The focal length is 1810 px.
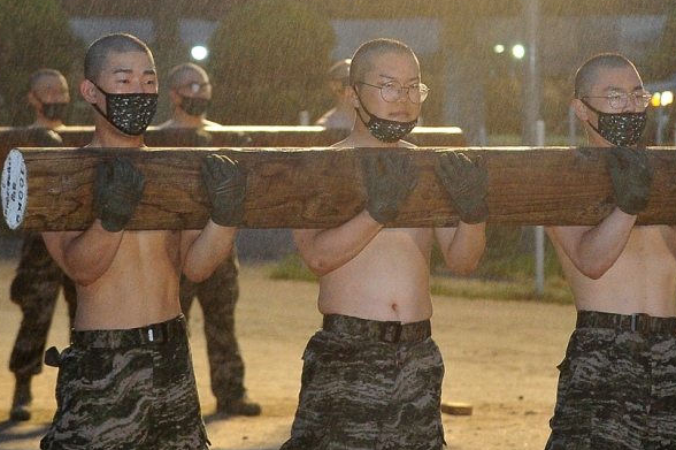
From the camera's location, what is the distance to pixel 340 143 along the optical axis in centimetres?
632

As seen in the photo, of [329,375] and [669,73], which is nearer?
[329,375]

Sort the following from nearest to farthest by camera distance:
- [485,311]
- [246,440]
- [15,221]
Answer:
[15,221]
[246,440]
[485,311]

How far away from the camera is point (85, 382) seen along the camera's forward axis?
5.87m

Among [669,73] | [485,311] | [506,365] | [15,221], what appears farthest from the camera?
[669,73]

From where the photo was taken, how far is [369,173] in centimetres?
585

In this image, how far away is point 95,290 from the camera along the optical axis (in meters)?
5.97

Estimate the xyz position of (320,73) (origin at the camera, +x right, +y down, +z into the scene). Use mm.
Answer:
(-328, -2857, 34337)

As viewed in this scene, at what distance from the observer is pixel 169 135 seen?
39.4ft

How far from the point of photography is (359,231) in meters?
5.97

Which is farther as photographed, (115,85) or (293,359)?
(293,359)

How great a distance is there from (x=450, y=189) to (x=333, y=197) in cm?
38

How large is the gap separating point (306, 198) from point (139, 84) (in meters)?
0.70

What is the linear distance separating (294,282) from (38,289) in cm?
993

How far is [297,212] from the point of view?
5866mm

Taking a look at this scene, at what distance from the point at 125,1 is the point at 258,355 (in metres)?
27.3

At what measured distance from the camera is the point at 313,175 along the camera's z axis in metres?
5.84

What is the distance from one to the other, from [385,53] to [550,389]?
758 cm

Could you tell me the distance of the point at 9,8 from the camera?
34.7 metres

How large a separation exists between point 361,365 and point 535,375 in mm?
8222

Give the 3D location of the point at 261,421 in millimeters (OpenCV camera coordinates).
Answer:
(-511, 1321, 12250)

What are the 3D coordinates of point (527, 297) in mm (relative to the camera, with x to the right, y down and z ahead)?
(2052, 786, 19608)
